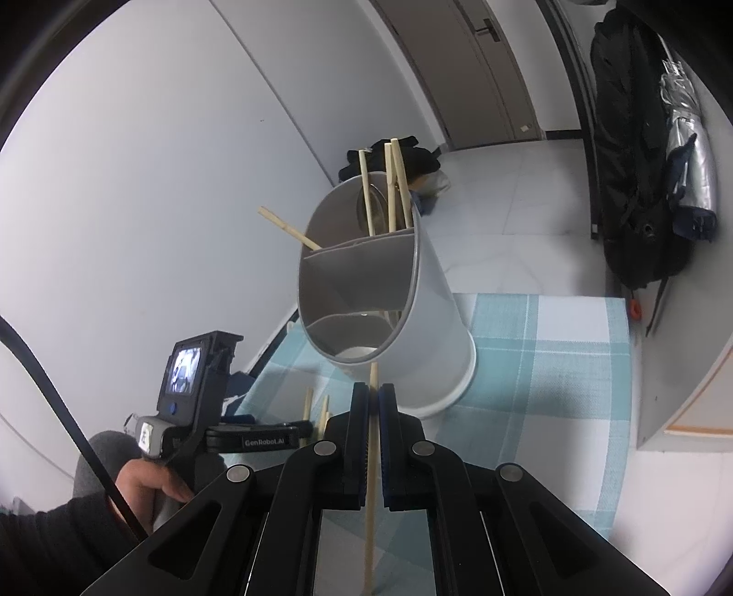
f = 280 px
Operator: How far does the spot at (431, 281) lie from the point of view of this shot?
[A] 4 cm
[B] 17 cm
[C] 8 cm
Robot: B
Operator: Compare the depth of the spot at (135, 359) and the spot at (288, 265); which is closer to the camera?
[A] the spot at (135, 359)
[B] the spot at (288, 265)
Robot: A
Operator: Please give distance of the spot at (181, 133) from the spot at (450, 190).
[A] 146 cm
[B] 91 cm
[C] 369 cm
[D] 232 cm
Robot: A
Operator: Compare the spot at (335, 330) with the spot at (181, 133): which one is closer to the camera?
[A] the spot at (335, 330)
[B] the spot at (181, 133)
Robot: A
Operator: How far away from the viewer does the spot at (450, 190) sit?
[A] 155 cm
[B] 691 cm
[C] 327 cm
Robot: A
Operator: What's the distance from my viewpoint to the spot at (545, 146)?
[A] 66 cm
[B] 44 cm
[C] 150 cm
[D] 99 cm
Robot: C
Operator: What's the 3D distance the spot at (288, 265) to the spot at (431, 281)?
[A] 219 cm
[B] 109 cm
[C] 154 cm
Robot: B
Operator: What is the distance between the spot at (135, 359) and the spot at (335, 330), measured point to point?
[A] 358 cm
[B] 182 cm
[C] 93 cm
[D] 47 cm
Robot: C
